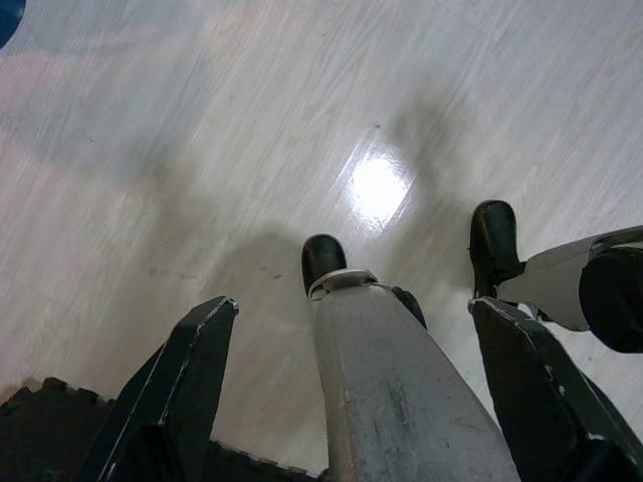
Q: does pixel <578, 259> sit closer to the lens than pixel <319, 59> does
Yes or no?
A: yes
Q: Please determine how far apart pixel <319, 59> and pixel <12, 409> are. Reply in plain English.
A: From pixel <319, 59> to pixel <12, 409> it is 68.0 centimetres.
Q: Can you tell how much farther the camera is from pixel <17, 395> than from pixel <540, 398>? Reply in plain English.
A: With pixel <540, 398> set to zero depth, pixel <17, 395> sits at 53.2 centimetres.
Q: How far away does pixel <112, 191> sit from the point where this was shot? Reply in plain English.
A: The estimated depth of pixel <112, 191> from the camera is 59.0 centimetres.
